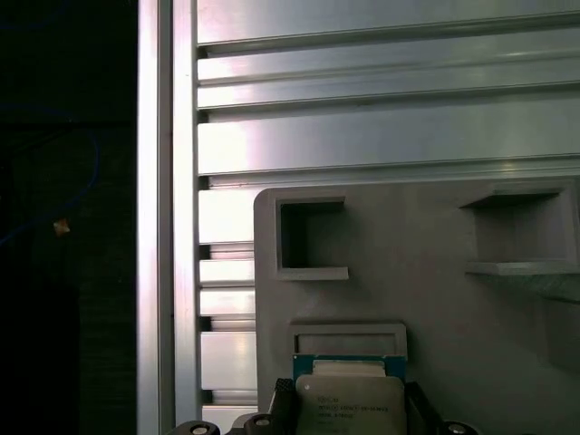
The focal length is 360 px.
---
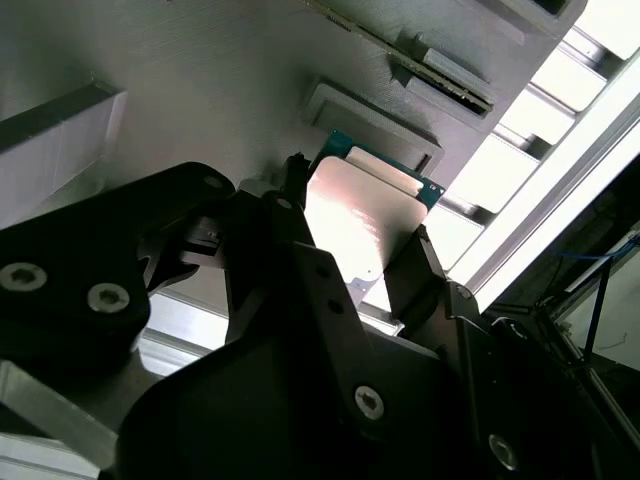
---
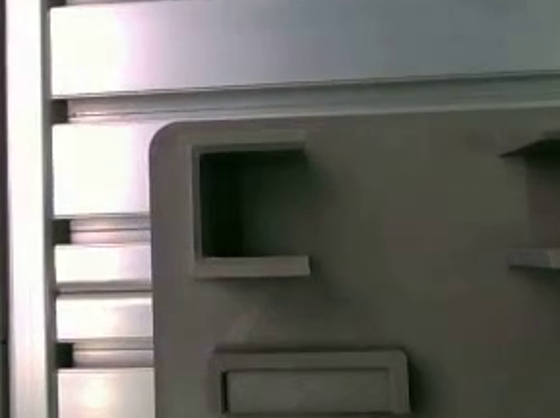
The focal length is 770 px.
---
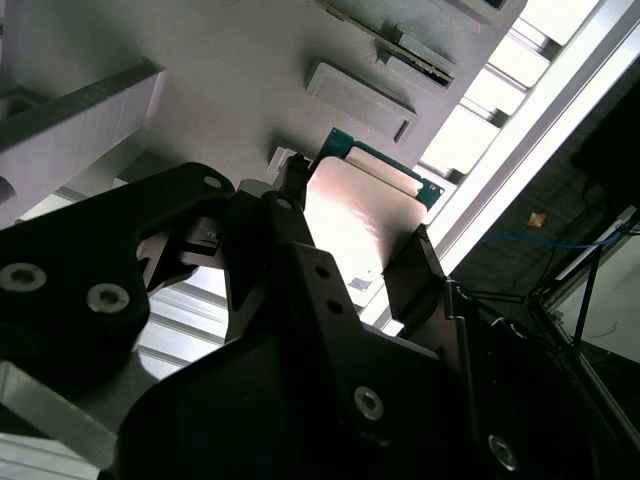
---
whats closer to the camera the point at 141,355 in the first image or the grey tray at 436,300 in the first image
grey tray at 436,300 in the first image
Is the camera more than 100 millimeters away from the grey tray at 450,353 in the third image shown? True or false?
true
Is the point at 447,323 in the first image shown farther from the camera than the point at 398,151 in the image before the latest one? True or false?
false
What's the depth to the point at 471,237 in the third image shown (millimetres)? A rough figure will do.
239
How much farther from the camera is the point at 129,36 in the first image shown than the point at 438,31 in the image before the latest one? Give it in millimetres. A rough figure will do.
963
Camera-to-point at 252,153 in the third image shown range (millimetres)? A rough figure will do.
229
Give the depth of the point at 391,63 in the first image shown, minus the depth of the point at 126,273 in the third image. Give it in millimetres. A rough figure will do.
-52
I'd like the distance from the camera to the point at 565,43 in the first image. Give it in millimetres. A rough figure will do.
194
